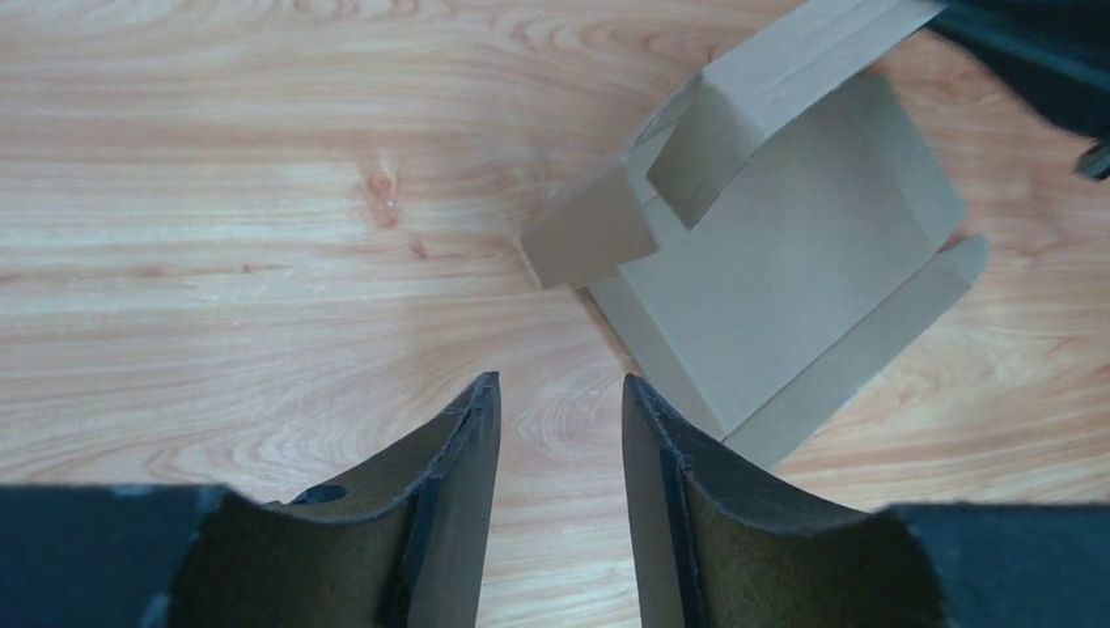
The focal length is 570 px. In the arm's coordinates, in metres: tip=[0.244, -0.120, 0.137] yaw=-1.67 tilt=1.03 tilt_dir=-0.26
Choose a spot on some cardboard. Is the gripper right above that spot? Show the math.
Cardboard: pixel (757, 223)
Where the gripper would land: (489, 385)
Gap right in the image ≈ 0.153 m
Gap up in the image ≈ 0.095 m
Image right, in the arm's axes = (cos(yaw), sin(yaw)) = (cos(-1.67), sin(-1.67)) = (-0.099, -0.995)
Image up, in the arm's axes = (-sin(yaw), cos(yaw)) = (0.995, -0.099)
Move = gap right * image right + gap up * image up = 0.153 * (-0.099, -0.995) + 0.095 * (0.995, -0.099) = (0.079, -0.162) m
Goal = tip + move = (0.244, -0.120) + (0.079, -0.162) = (0.323, -0.282) m
Distance to move = sqrt(0.079^2 + (-0.162)^2) = 0.180 m
Lined up (within 0.02 m)? 0.180 >= 0.02, so no
